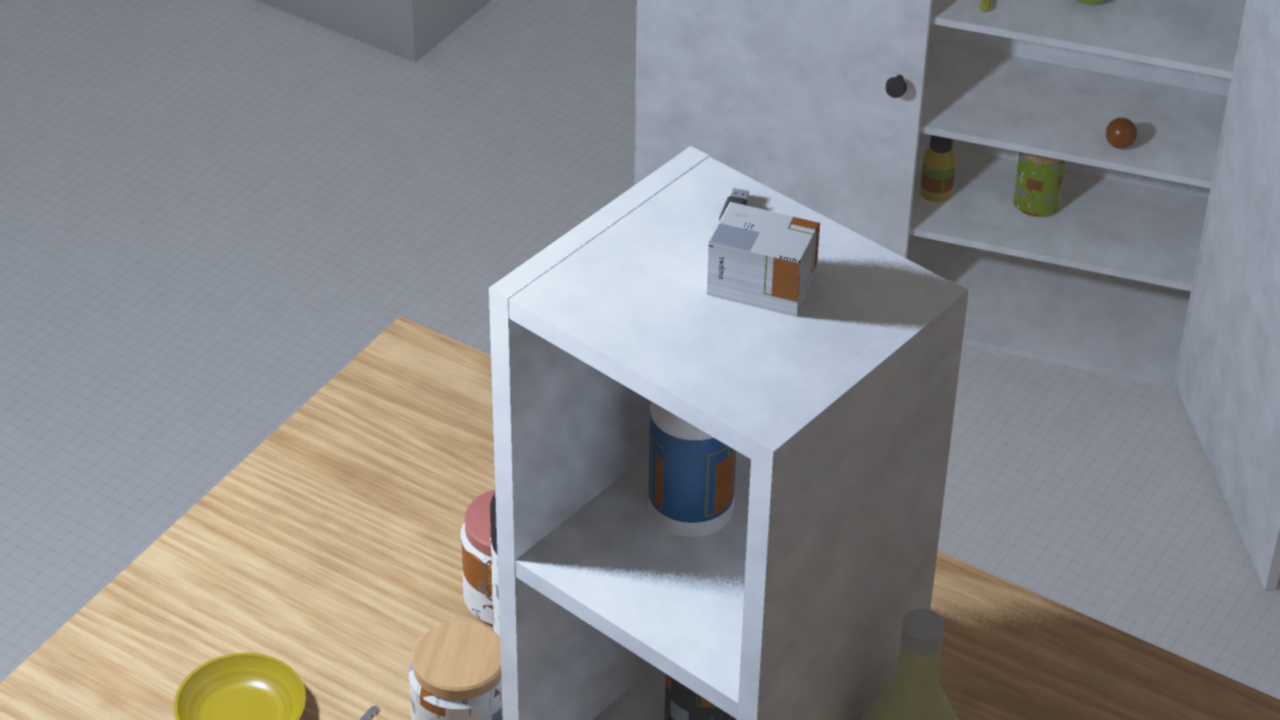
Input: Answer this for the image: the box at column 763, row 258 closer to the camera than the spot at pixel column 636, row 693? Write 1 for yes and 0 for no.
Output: 1
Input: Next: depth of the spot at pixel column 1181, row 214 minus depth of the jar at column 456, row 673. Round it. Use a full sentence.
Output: The spot at pixel column 1181, row 214 is farther from the camera than the jar at column 456, row 673 by 1.4 m.
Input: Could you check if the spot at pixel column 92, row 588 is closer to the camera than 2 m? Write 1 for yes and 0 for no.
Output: 0
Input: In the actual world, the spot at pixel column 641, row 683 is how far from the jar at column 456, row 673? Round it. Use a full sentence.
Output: From the spot at pixel column 641, row 683 to the jar at column 456, row 673 it is 0.2 m.
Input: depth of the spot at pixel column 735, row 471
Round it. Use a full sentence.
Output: The photo places the spot at pixel column 735, row 471 at a depth of 2.1 m.
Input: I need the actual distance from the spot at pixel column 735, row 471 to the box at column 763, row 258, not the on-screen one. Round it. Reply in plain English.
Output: Straight-line distance, the spot at pixel column 735, row 471 to the box at column 763, row 258: 0.3 m.
